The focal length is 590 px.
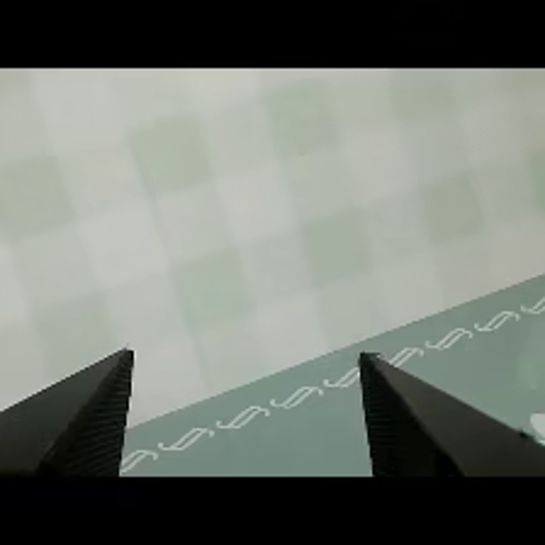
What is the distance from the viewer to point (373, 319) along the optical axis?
36.1 centimetres

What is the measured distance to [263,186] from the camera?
0.338m

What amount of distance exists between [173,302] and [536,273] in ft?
0.772

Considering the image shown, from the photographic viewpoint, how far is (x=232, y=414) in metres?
0.347

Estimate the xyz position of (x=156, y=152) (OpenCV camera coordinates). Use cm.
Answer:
(-5.4, -7.2, 32.4)

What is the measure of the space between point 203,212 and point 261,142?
0.053 metres

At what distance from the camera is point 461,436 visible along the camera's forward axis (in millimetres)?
80

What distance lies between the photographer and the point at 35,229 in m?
0.315

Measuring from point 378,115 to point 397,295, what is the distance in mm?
110

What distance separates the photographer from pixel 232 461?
0.348 meters

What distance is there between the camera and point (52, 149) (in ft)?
1.025

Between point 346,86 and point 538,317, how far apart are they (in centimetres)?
19.7

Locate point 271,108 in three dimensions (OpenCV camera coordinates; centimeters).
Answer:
(1.0, -9.9, 33.4)

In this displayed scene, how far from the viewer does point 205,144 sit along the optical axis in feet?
1.079

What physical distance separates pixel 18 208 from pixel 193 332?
4.60 inches

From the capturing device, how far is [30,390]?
1.056ft

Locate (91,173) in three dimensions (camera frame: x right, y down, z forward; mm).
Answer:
(-88, -59, 318)

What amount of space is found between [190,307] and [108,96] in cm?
12.5
